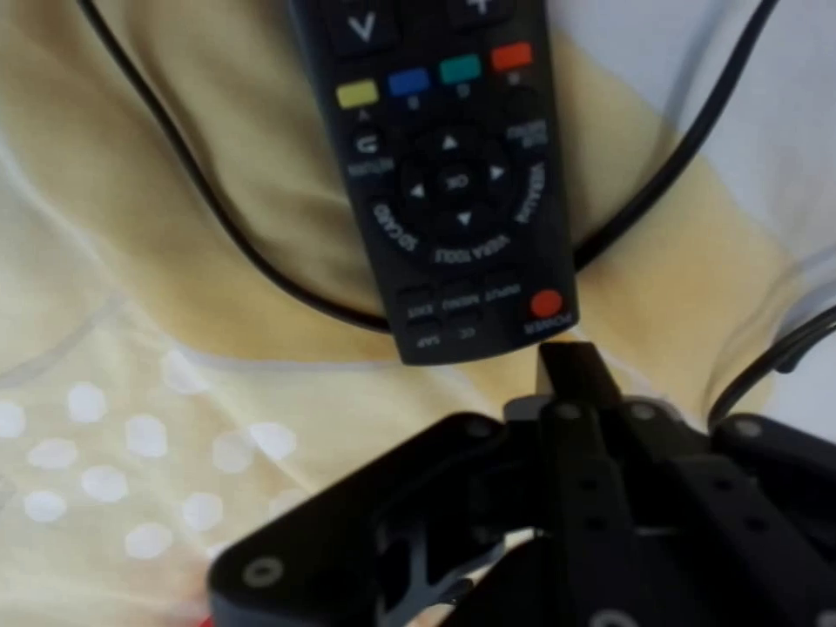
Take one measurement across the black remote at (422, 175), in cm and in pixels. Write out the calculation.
True size ~ 4.8 cm
Edge pixels: (346, 184), (560, 161)
Apparent size = sqrt((560 - 346)**2 + (184 - 161)**2) = 215 px
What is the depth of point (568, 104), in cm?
14.9
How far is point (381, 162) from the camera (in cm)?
13.8
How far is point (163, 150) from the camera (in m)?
0.143
